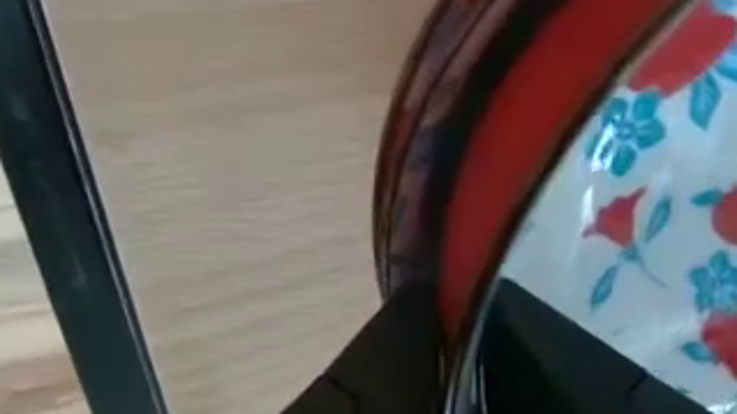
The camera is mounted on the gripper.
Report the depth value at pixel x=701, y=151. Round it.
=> About 12 cm from the camera.
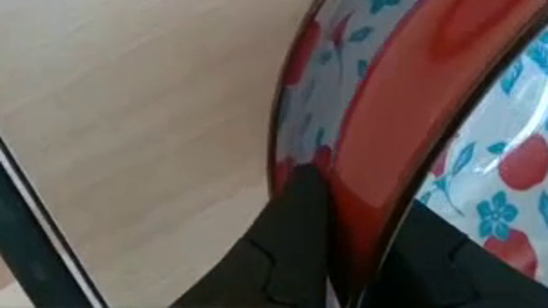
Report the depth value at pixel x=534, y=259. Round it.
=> About 15 cm from the camera.
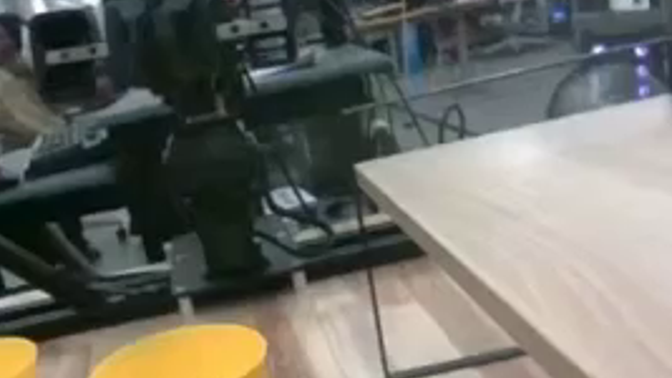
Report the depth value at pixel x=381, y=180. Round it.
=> About 46 cm from the camera.
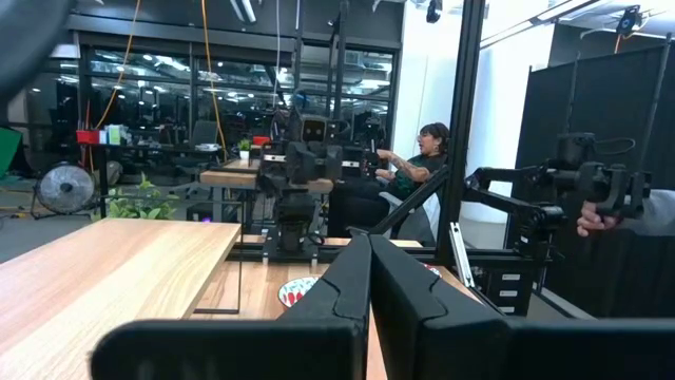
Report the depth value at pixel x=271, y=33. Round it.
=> About 425 cm from the camera.
